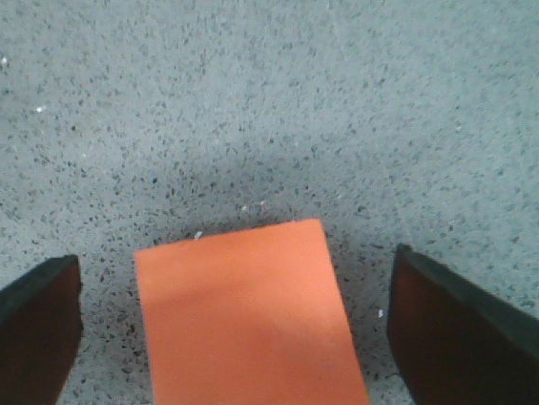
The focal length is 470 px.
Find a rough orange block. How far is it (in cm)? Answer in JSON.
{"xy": [251, 350], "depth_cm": 13.1}
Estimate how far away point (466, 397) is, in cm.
7.9
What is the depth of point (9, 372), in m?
0.075
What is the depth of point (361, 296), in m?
0.202
